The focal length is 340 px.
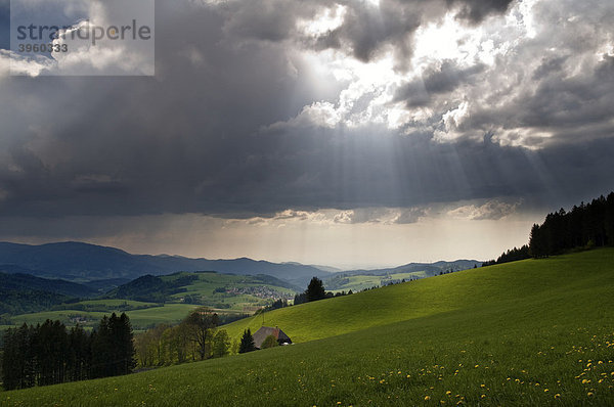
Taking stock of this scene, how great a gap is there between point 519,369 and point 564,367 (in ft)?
4.35

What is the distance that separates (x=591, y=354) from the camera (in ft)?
41.0

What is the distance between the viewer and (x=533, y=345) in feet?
56.5

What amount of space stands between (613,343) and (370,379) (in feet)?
33.8

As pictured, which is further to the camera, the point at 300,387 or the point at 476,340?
the point at 476,340

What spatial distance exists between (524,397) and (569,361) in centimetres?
516

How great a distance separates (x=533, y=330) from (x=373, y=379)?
62.3 ft

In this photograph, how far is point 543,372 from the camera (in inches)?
432

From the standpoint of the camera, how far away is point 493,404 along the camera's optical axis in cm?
841

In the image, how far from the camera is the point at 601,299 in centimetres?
3741

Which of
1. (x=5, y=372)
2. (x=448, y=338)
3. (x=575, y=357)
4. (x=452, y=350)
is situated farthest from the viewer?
(x=5, y=372)

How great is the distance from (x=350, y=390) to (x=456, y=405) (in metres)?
3.95

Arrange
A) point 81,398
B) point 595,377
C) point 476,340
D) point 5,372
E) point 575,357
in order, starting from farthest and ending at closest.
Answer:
point 5,372
point 476,340
point 81,398
point 575,357
point 595,377

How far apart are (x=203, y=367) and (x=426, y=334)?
76.3ft

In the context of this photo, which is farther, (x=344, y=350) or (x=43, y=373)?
(x=43, y=373)

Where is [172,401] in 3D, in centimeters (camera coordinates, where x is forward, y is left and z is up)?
(1312, 521, -767)

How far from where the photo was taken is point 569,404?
7.61 m

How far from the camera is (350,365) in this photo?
17.5 meters

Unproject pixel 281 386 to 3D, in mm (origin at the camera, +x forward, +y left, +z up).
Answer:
(13938, 1032, -7518)

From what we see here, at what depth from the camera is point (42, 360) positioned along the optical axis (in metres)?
73.8

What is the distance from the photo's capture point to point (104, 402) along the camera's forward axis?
14.4 m

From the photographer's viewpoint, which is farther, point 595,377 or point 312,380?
point 312,380

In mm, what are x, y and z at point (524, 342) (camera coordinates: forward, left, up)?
(18797, -12071, -7697)
